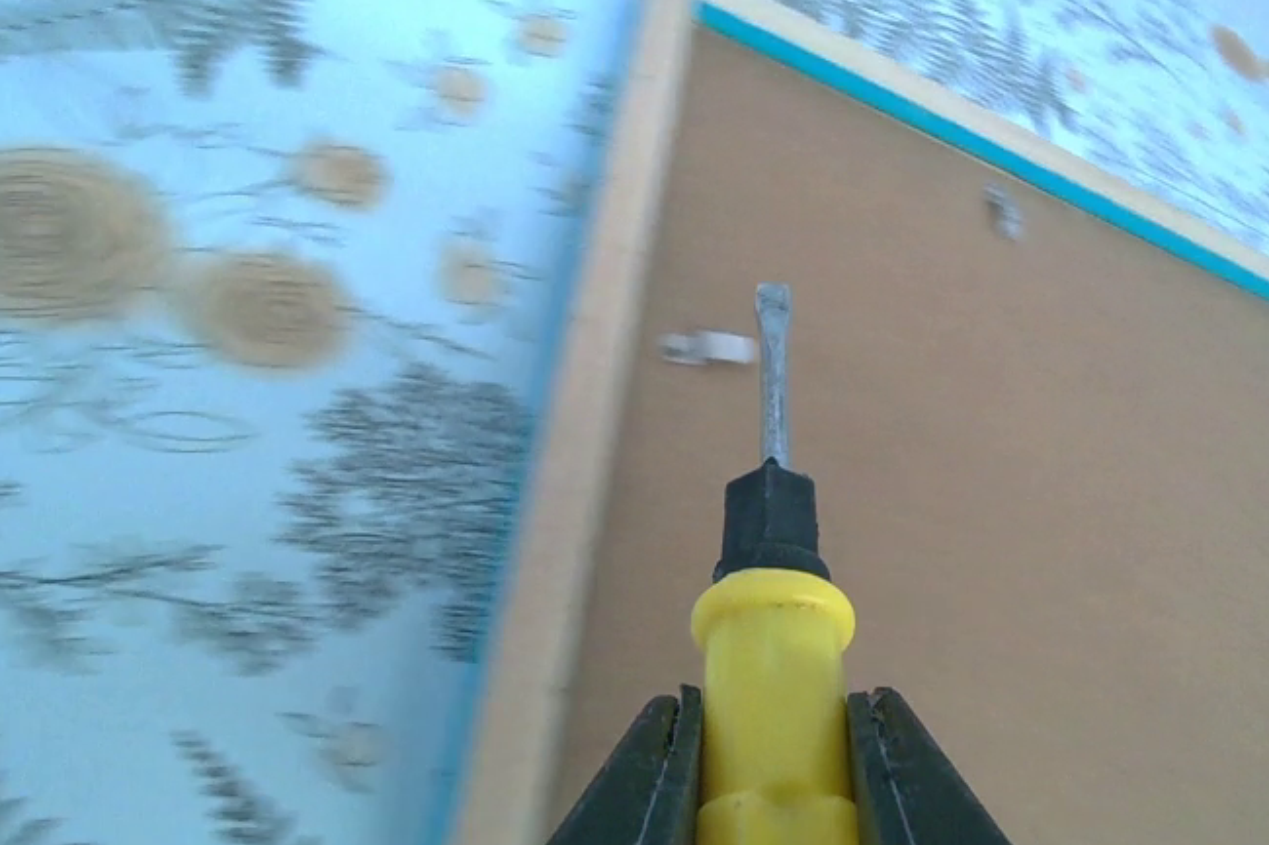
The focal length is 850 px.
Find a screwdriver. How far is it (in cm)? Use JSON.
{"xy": [774, 621], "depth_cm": 9.2}
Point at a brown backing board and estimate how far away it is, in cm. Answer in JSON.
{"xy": [1187, 572], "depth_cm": 25.5}
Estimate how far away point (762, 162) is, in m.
0.241
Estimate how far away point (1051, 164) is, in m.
0.299
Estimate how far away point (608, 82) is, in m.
0.243
